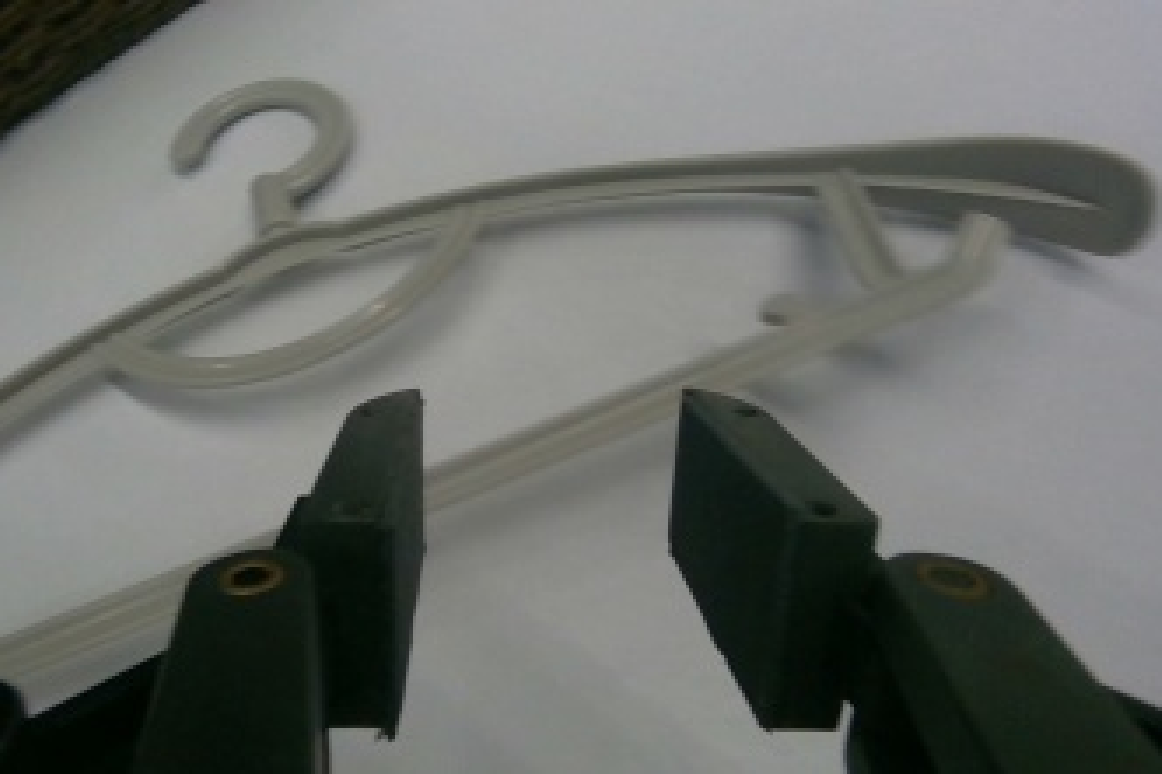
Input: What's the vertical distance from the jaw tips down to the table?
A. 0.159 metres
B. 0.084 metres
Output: B
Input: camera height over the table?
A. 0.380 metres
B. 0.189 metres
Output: B
